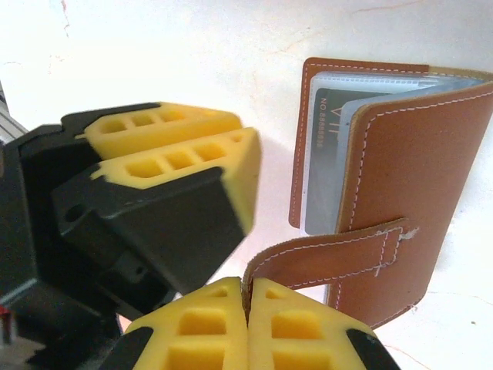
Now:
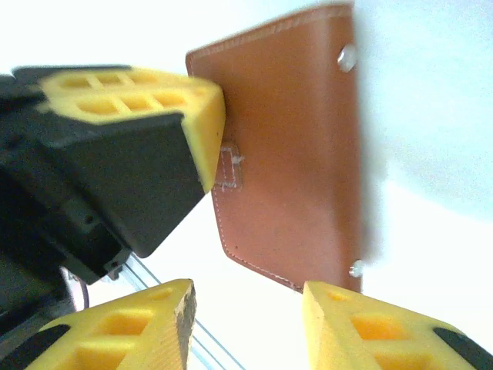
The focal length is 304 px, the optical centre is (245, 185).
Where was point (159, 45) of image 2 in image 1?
[208, 64]
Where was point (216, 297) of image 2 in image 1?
hidden
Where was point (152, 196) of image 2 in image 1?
moved
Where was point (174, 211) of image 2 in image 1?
moved
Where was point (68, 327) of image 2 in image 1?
on the gripper
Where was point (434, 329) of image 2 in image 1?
on the gripper
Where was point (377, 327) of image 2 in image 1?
on the gripper
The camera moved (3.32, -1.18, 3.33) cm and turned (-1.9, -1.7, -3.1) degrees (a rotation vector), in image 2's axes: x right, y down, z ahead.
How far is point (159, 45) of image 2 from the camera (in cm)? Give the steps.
In image 1: (208, 64)
Lens distortion: small
Without the rotation = (208, 64) rotated by (1.9, 1.7, 3.1) degrees = (224, 51)
Parallax in x = 224 - 159 = 65 px
Pixels from centre = 224 - 245 = -21 px
Depth = (focal length × move right - pixels from centre × move ahead) / parallax = (304 × 3.32 - (-21) × 3.33) / 65 = (1009.28 - (-69.93)) / 65 = 1079.21 / 65 = 16.6 cm
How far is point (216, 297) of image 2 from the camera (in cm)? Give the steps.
In image 1: hidden, so can't triangulate
Depth ≈ 23.1 cm
